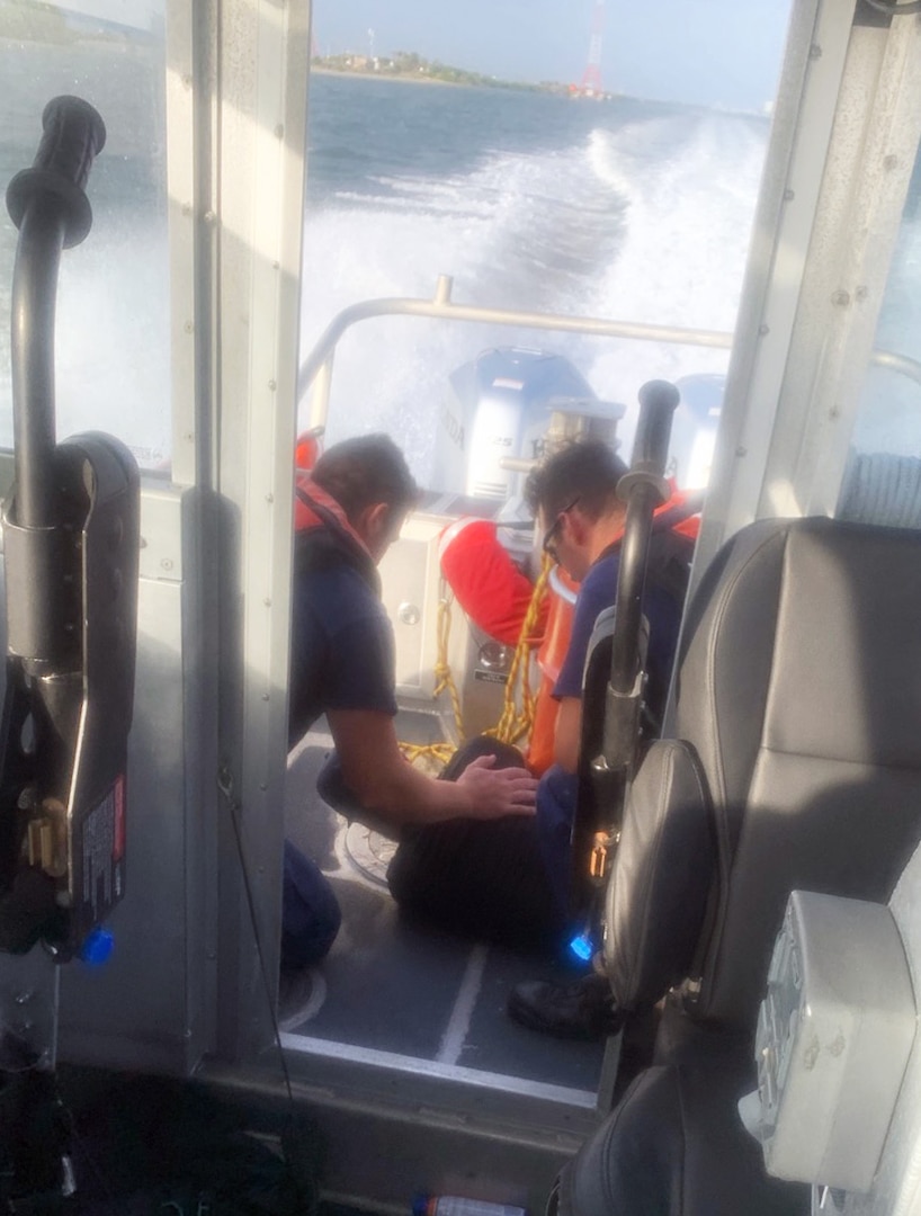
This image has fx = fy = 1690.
Query: distance camera the black boot at 566,1007
Result: Roughly 11.1 ft.
Query: Need the closer of the crew member in navy uniform at 365,689 and the spot at pixel 237,312 to the camera.
Result: The spot at pixel 237,312.
Query: Could you estimate how far the spot at pixel 891,962 is from the camera?
Result: Roughly 6.5 ft.
Query: Give the depth of the spot at pixel 178,972 relative to the camera.
Result: Roughly 10.4 ft.
Query: Report the depth value at the spot at pixel 837,443.
Result: Roughly 9.3 ft.
Query: Estimate the distance that separates the black boot at 566,1007 and the crew member in navy uniform at 365,689.
Result: Roughly 2.5 ft.
